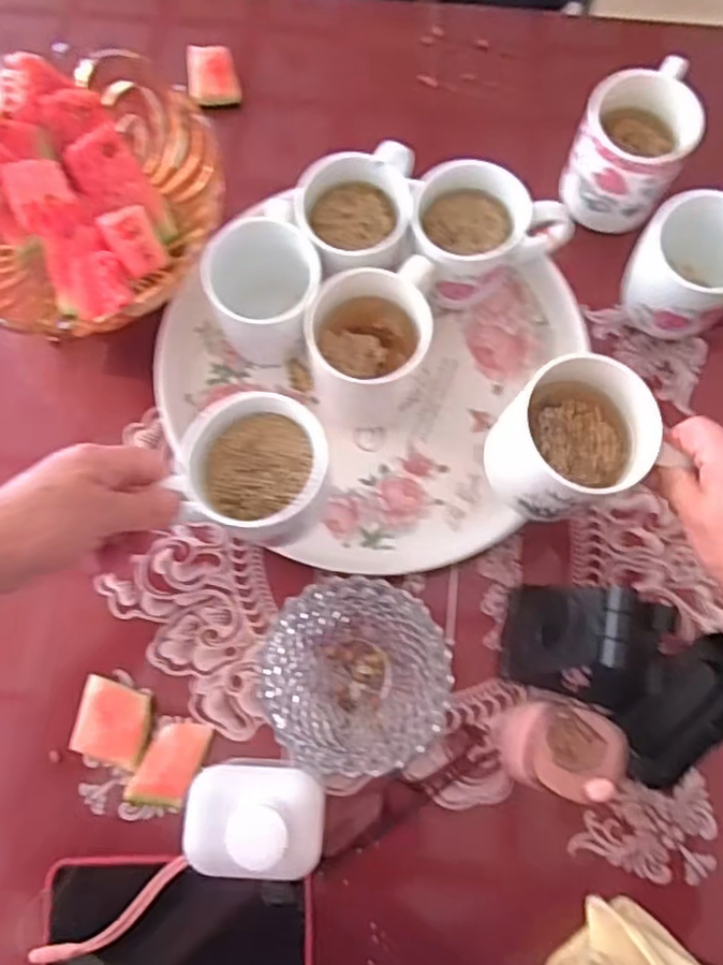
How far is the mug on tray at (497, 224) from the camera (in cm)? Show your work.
Opposite edges: (423, 290), (561, 203)
True size: about 12.0 cm
Apparent size = sqrt((561 - 423)^2 + (290 - 203)^2) = 163 px
Focal length: about 740 px
Distance = focal length * true size / apparent size = 740 * 12.0 / 163 = 54.5 cm
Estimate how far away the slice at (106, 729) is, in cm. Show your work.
Opposite edges: (123, 684), (101, 766)
True size: about 5.7 cm
Apparent size = sqrt((123 - 101)^2 + (766 - 684)^2) = 85 px
Distance = focal length * true size / apparent size = 740 * 5.7 / 85 = 49.6 cm
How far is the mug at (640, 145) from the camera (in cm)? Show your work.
Opposite edges: (685, 58), (576, 223)
True size: about 15.1 cm
Apparent size = sqrt((685 - 576)^2 + (223 - 58)^2) = 198 px
Distance = focal length * true size / apparent size = 740 * 15.1 / 198 = 56.4 cm
